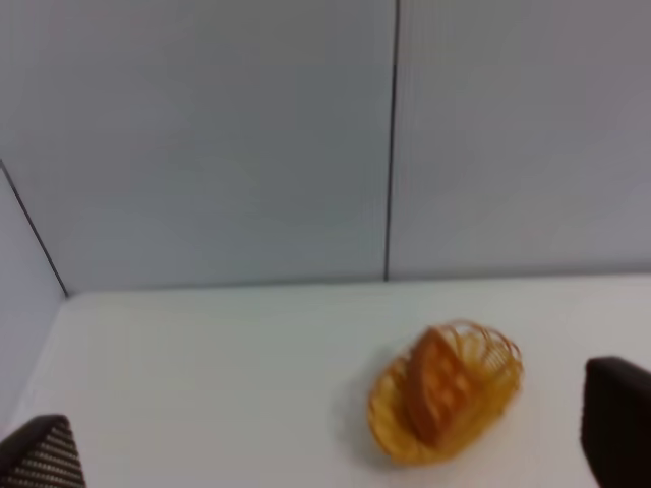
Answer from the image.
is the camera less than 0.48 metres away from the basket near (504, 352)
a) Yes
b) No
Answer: b) No
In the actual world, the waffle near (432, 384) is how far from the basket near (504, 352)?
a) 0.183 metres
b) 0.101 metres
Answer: b) 0.101 metres
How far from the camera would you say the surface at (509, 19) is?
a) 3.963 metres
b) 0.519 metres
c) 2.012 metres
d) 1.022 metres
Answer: b) 0.519 metres
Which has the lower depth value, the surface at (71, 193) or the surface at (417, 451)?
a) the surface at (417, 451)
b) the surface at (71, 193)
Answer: a) the surface at (417, 451)
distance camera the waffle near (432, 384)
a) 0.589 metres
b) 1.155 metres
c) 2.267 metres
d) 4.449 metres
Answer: a) 0.589 metres
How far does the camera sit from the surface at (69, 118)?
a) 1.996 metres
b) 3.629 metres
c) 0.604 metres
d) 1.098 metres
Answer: c) 0.604 metres
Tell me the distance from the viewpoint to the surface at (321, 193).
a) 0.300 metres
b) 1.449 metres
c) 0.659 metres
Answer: c) 0.659 metres
